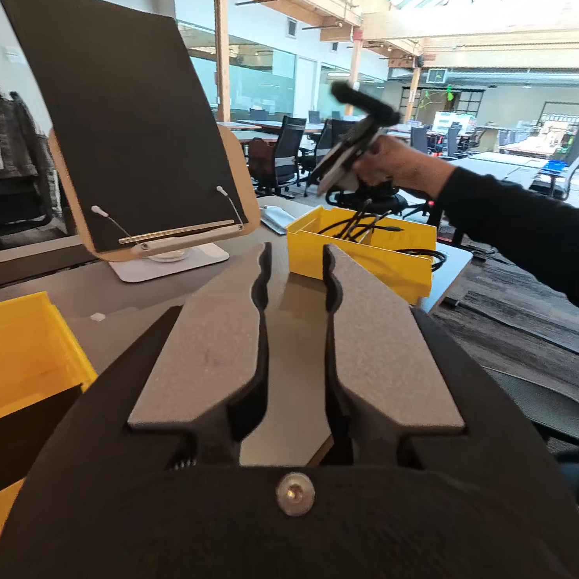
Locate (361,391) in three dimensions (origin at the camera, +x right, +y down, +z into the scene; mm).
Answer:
(16, 22, 71)

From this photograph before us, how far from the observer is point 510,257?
0.450 metres

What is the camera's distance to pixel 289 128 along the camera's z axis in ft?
9.476

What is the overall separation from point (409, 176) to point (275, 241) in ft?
1.331

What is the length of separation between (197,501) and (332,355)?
0.041m

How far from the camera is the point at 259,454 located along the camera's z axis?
0.330 meters

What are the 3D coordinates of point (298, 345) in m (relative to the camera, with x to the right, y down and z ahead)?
(0.013, 0.082, 0.476)

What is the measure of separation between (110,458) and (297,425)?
1.065ft

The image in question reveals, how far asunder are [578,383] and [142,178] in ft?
6.654

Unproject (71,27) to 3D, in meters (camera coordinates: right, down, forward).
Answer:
(-0.362, -0.437, 0.512)

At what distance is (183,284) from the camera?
607 mm

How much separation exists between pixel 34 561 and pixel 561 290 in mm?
551

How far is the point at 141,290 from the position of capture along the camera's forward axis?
0.577m

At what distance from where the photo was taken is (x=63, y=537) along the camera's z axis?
2.02 inches

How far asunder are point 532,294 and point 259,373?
2829 millimetres

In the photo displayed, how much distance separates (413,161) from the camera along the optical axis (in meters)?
0.496

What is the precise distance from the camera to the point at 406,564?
4.4 cm

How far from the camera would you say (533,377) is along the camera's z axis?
1.528m
